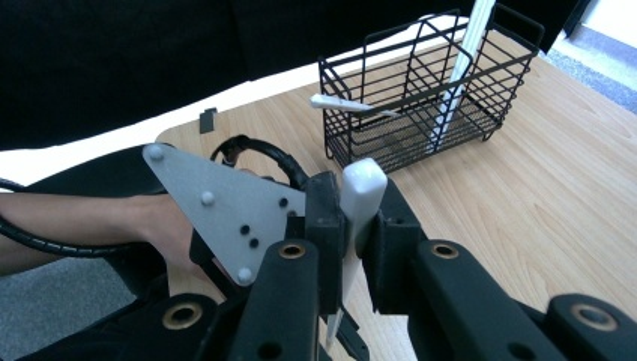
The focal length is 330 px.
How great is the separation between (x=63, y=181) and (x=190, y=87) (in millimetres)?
922

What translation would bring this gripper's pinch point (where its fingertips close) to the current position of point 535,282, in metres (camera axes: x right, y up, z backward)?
(0.192, -0.088, -0.186)

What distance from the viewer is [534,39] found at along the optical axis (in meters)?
1.245

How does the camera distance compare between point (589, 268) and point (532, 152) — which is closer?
point (589, 268)

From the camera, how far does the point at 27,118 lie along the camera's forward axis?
1052 millimetres

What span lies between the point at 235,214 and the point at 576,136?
449 mm

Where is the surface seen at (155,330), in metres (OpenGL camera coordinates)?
(-0.026, -0.025, -0.053)

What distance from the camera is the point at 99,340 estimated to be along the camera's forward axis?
1.112 ft

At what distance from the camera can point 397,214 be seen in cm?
8.1

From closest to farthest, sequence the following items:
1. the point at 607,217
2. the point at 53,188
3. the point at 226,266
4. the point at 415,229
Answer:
the point at 415,229, the point at 226,266, the point at 607,217, the point at 53,188

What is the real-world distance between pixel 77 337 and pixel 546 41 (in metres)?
1.565

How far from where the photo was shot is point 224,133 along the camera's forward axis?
1.535 ft

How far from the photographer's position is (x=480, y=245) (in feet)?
1.071

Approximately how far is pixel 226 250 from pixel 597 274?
33.9 centimetres

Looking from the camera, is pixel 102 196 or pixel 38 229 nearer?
pixel 38 229

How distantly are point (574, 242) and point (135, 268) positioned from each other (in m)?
0.506

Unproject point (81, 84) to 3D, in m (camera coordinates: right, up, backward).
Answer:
(-0.761, 0.306, -1.044)

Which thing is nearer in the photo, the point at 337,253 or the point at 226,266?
the point at 337,253

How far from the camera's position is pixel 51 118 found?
1083mm

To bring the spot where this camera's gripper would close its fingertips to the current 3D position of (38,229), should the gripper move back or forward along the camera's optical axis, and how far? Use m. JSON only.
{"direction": "forward", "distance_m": 0.140}

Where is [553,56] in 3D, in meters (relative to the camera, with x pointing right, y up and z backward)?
(1.132, 0.593, -1.555)

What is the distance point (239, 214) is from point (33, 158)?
1.636 metres

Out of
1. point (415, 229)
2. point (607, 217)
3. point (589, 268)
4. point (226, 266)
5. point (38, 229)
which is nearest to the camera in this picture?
point (415, 229)

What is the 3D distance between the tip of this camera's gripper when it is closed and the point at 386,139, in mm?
332

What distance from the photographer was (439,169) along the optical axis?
0.392 m

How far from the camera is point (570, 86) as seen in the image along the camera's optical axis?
1.526 feet

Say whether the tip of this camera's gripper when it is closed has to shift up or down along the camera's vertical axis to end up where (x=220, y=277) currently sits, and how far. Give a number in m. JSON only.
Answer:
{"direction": "down", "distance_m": 0.049}
